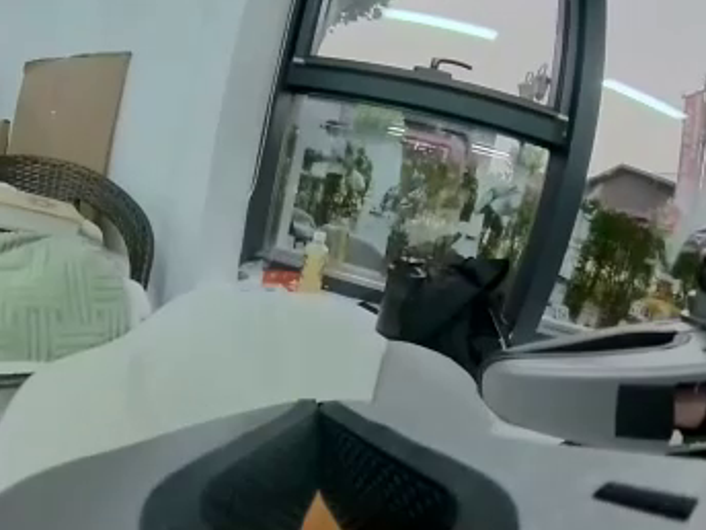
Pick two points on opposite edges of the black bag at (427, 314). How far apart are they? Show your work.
Physical size ≈ 27.6 cm
Opposite edges: (381, 312), (499, 319)
Apparent size = sqrt((499 - 381)^2 + (319 - 312)^2) = 118 px
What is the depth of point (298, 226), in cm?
111.3
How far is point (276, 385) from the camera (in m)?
0.48
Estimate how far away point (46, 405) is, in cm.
28.3
